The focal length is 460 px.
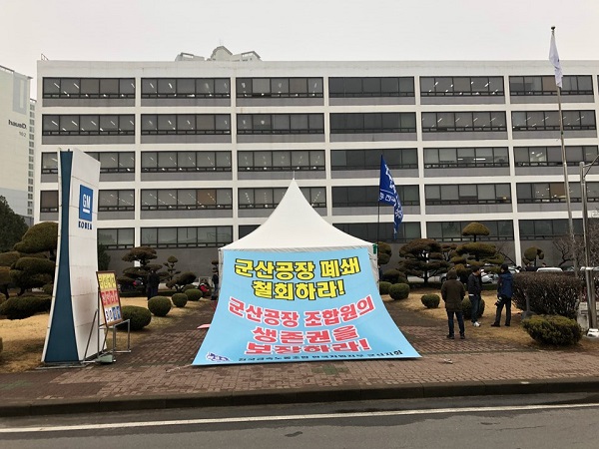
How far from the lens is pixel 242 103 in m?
38.1

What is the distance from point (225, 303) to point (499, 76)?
37.0 metres

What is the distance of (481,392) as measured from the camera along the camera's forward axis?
6.86 m

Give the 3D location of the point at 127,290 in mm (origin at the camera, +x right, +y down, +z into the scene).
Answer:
(-11406, 4397, 30625)

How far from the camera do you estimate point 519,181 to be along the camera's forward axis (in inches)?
1505

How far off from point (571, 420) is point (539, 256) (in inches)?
1335

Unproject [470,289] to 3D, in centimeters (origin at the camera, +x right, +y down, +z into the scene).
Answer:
(477, 182, 1288)

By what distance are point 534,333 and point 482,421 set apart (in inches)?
203

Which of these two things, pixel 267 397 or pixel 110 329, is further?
pixel 110 329

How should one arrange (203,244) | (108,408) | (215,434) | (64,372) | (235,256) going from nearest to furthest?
1. (215,434)
2. (108,408)
3. (64,372)
4. (235,256)
5. (203,244)

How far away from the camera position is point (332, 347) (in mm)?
9422

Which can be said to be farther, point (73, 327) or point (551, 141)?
point (551, 141)

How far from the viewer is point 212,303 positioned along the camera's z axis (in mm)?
23016

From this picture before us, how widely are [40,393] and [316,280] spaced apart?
626 centimetres

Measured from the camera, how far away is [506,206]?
38062mm

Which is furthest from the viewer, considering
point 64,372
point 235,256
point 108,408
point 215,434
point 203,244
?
point 203,244

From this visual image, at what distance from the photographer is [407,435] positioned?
17.0ft

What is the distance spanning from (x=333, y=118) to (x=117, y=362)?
3203 cm

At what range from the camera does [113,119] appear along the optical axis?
3738 cm

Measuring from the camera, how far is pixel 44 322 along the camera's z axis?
540 inches

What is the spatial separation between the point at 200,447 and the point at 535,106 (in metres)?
41.9

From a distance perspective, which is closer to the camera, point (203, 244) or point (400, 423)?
point (400, 423)

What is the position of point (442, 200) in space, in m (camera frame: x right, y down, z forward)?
(11.72, -2.00, 37.81)
